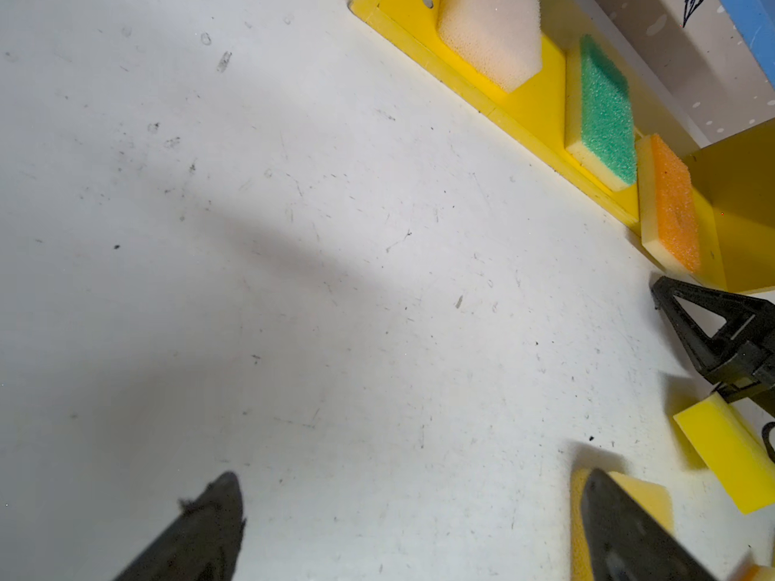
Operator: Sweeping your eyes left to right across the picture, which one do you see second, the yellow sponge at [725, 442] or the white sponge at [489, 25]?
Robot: the yellow sponge
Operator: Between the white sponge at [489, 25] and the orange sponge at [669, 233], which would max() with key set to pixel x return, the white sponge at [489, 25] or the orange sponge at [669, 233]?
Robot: the orange sponge
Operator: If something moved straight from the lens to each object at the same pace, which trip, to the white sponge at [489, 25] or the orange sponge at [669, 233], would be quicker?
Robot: the white sponge
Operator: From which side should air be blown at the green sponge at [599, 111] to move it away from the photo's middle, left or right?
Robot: left
